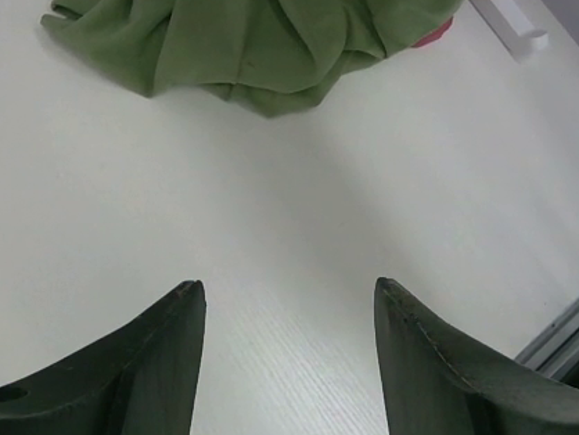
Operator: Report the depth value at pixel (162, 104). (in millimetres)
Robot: 440 mm
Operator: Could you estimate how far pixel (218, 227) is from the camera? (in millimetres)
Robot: 417 mm
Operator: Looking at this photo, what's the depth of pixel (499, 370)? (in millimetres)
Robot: 85 mm
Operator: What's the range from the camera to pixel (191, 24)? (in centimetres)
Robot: 43 cm
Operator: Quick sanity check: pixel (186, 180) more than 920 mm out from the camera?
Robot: no
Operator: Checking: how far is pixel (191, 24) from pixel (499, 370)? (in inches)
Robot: 16 in
